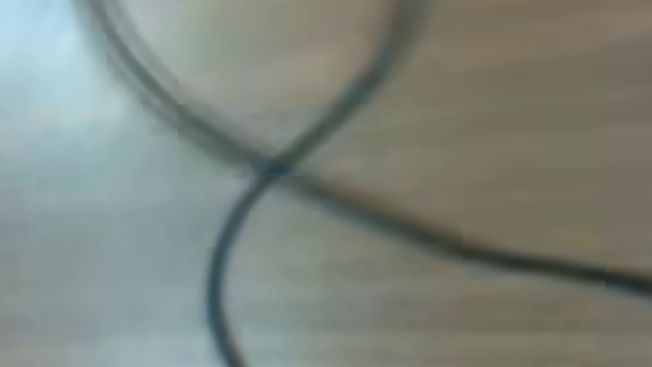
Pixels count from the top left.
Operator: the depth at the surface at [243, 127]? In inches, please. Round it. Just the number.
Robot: 9
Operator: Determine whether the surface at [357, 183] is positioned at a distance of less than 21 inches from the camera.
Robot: Yep
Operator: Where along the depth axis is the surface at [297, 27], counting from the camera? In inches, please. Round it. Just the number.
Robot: 9
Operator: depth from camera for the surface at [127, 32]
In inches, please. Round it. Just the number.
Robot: 9
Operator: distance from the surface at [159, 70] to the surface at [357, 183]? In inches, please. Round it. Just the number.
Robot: 3
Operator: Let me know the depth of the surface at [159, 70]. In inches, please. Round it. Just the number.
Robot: 9
